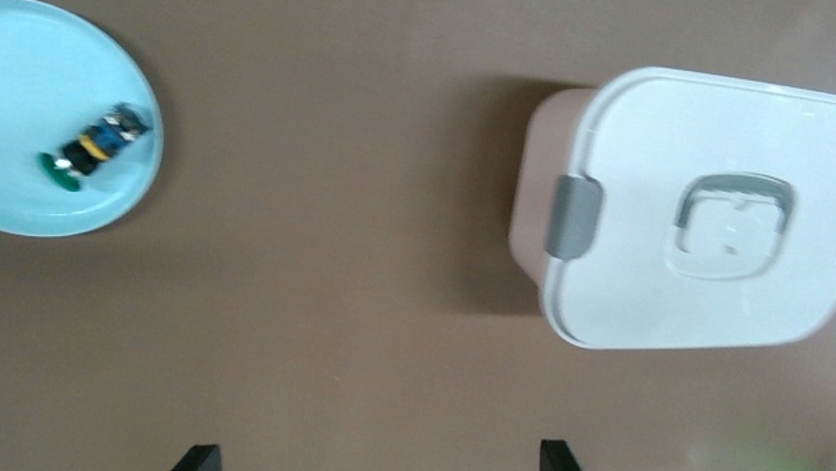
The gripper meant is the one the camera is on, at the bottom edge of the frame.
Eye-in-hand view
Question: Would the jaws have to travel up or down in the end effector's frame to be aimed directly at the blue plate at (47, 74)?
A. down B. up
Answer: B

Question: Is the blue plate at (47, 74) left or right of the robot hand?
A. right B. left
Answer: B

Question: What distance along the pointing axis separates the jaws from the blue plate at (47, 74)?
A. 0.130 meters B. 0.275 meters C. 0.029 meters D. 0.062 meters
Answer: B

